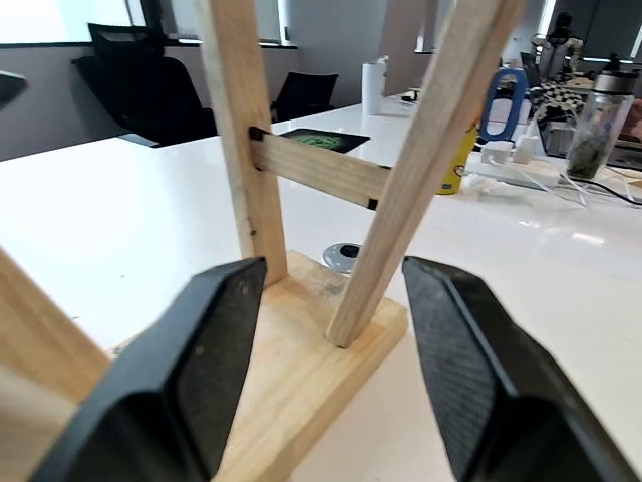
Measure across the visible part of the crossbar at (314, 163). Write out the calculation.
Physical size ~ 2.4 cm
Edge pixels: (307, 186), (321, 146)
Size in pixels = sqrt((321 - 307)**2 + (186 - 146)**2) = 42 px
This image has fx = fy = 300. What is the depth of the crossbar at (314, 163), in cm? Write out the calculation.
Distance = focal length * physical size / size in pixels = 300 * 2.4 / 42 = 17.1 cm
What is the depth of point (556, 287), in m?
0.30
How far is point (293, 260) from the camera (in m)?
0.29
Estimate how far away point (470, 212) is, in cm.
44.8
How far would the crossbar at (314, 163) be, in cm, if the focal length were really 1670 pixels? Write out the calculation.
Distance = focal length * physical size / size in pixels = 1670 * 2.4 / 42 = 95.4 cm
